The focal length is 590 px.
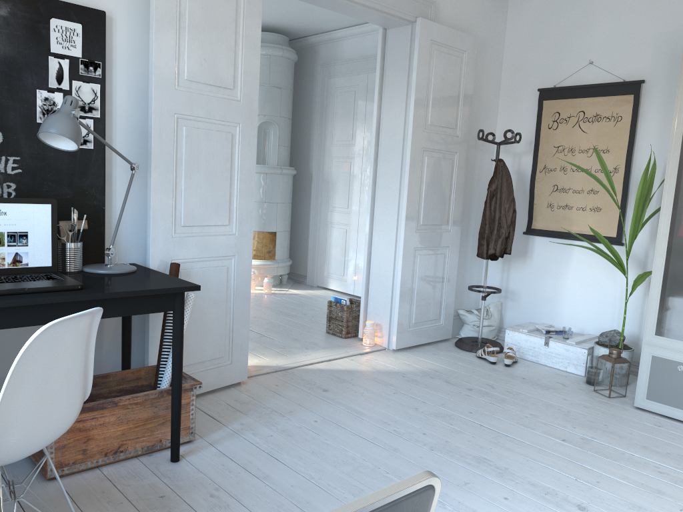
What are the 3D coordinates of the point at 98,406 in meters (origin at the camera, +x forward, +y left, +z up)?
(2.34, 0.96, -0.55)

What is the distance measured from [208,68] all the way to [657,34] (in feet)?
9.88

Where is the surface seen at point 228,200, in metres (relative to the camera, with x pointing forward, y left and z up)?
(3.19, 0.61, 0.36)

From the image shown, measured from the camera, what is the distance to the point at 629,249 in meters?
3.79

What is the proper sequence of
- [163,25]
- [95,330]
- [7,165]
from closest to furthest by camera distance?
[95,330]
[7,165]
[163,25]

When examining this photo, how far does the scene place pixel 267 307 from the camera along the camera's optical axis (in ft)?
18.4

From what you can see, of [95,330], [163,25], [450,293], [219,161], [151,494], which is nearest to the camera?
[95,330]

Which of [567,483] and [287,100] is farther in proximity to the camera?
[287,100]

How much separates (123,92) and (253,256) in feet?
12.2

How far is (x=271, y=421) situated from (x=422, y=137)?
2290 mm

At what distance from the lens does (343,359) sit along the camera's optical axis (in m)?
4.10

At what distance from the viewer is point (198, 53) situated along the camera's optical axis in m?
2.92

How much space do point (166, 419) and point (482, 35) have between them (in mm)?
3708

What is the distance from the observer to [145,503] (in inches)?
85.3

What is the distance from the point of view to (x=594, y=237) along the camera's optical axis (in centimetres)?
432

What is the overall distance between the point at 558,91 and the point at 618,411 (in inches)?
94.5

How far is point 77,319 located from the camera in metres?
1.57

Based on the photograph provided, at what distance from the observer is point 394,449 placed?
2737mm

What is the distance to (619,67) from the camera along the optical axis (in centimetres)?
416

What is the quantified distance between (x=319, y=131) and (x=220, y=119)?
366 cm

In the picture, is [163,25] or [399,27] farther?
[399,27]

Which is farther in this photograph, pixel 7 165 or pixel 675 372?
pixel 675 372

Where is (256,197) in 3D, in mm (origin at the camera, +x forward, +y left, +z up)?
(6386, 918, 755)
